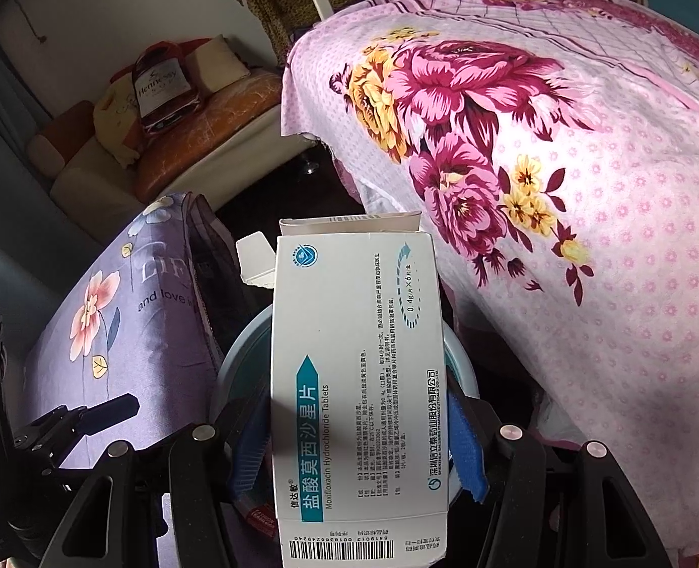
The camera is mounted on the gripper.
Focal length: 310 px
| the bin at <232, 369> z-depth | 10.9 inches |
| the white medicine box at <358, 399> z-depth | 3.7 inches |
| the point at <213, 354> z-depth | 12.6 inches |
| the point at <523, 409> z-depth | 16.0 inches |
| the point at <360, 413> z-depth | 3.6 inches |
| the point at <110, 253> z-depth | 16.8 inches |
